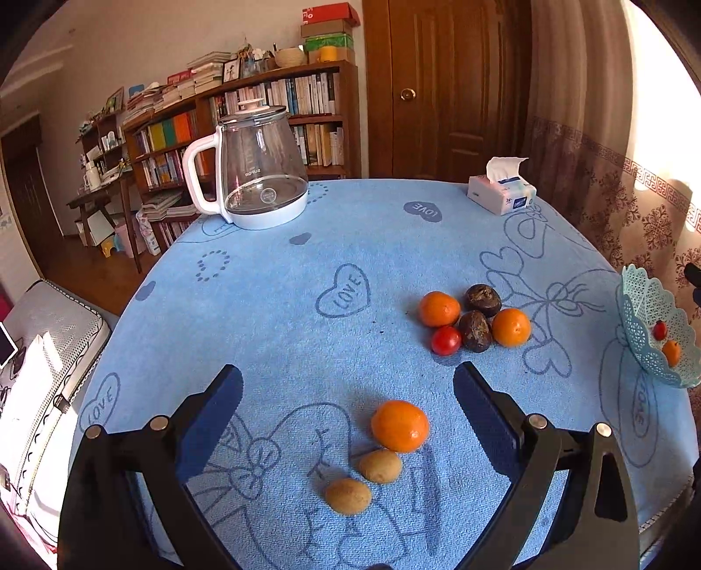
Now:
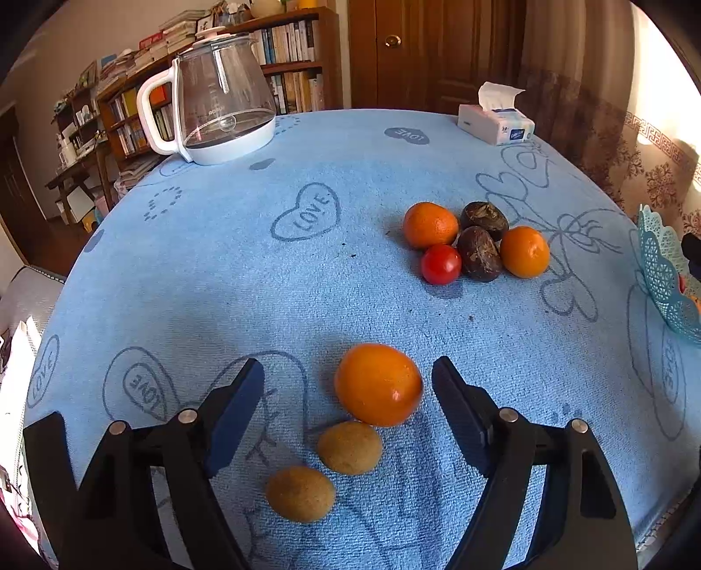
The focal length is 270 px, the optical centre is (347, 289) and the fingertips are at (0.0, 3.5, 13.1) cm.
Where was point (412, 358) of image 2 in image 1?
[423, 409]
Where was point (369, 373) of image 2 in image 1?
[396, 417]
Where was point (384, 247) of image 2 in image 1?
[404, 324]
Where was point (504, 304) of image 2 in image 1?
[492, 368]
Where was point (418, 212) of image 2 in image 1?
[430, 302]
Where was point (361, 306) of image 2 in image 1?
[388, 372]
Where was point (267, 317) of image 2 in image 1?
[319, 378]
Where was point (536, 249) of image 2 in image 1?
[519, 327]
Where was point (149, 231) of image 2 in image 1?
[203, 292]
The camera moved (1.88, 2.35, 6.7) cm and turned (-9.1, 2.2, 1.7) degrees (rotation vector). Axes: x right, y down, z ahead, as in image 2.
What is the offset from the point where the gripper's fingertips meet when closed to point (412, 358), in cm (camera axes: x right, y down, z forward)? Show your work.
In image 1: (423, 409)
Lens distortion: too large to triangulate
Depth ≈ 14.3 cm
Right of the camera ≈ 3.6 cm
Down from the camera ≈ 3.8 cm
Offset = (right, down, depth) - fingertips = (3.6, 3.8, 14.3) - (0.0, 3.5, 13.1) = (3.6, 0.3, 1.2) cm
Between the fingers? maybe
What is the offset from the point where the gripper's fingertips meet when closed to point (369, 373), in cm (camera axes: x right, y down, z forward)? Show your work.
In image 1: (396, 417)
Lens distortion: too large to triangulate
Depth ≈ 10.9 cm
Right of the camera = (x - centre x) × depth / focal length = (369 - 347) × 10.9 / 270 = 0.9 cm
Down from the camera = (y - centre y) × depth / focal length = (373 - 289) × 10.9 / 270 = 3.4 cm
Offset = (right, down, depth) - fingertips = (0.9, 3.4, 10.9) - (0.0, 3.5, 13.1) = (0.9, -0.1, -2.2) cm
Between the fingers? yes
